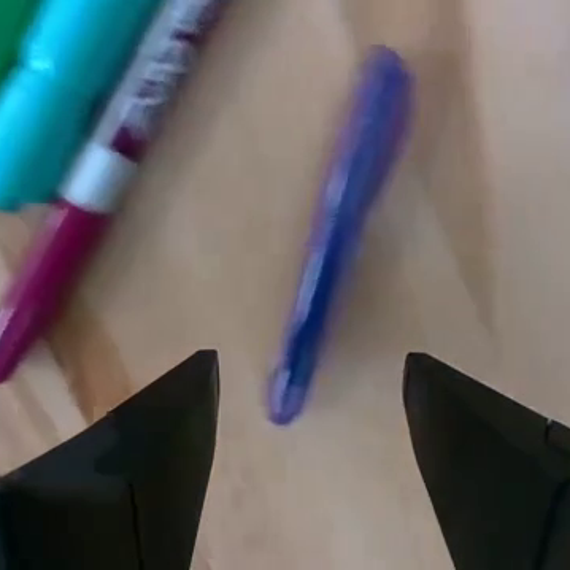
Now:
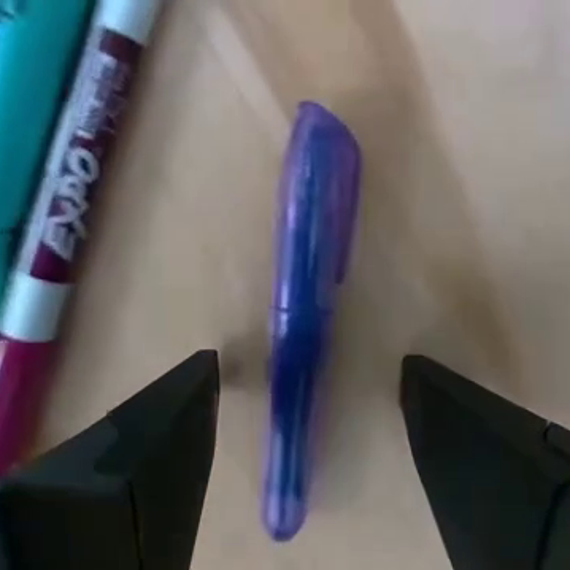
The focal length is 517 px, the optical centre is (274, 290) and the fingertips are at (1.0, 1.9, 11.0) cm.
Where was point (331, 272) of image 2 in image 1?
[369, 198]
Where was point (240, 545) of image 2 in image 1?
[240, 425]
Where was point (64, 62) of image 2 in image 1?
out of view
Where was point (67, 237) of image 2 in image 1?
[152, 119]
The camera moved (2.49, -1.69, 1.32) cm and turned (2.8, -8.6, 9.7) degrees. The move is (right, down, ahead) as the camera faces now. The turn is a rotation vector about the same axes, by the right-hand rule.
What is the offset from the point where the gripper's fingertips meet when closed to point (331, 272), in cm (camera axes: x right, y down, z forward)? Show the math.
In image 1: (369, 198)
Lens distortion: small
Without the rotation = (369, 198) rotated by (-2.8, 8.6, -9.7) degrees = (435, 199)
Shift in x = 435 - 331 = 104 px
Pixels from centre = 435 - 274 = 161 px
Depth = (focal length · move right - pixels from centre · move ahead) / shift = (517 · 2.49 - 161 · 1.32) / 104 = (1287.33 - 212.52) / 104 = 1074.81 / 104 = 10.3 cm
Right of the camera = (x - centre x) · depth / focal length = (331 - 274) · 10.3 / 517 = 1.1 cm
Down from the camera = (y - centre y) · depth / focal length = (272 - 290) · 10.3 / 517 = -0.4 cm
Offset = (right, down, depth) - fingertips = (1.1, -0.4, 10.3) - (1.0, 1.9, 11.0) = (0.1, -2.3, -0.7) cm
Between the fingers? no
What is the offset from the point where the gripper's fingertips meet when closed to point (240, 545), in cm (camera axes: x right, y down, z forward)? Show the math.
In image 1: (240, 425)
Lens distortion: small
Without the rotation = (240, 425) rotated by (-2.8, 8.6, -9.7) degrees = (343, 450)
Shift in x = 343 - 240 = 103 px
Pixels from centre = 343 - 274 = 69 px
Depth = (focal length · move right - pixels from centre · move ahead) / shift = (517 · 2.49 - 69 · 1.32) / 103 = (1287.33 - 91.08) / 103 = 1196.25 / 103 = 11.6 cm
Right of the camera = (x - centre x) · depth / focal length = (240 - 274) · 11.6 / 517 = -0.8 cm
Down from the camera = (y - centre y) · depth / focal length = (545 - 290) · 11.6 / 517 = 5.7 cm
Offset = (right, down, depth) - fingertips = (-0.8, 5.7, 11.6) - (1.0, 1.9, 11.0) = (-1.8, 3.8, 0.6) cm
Between the fingers? no
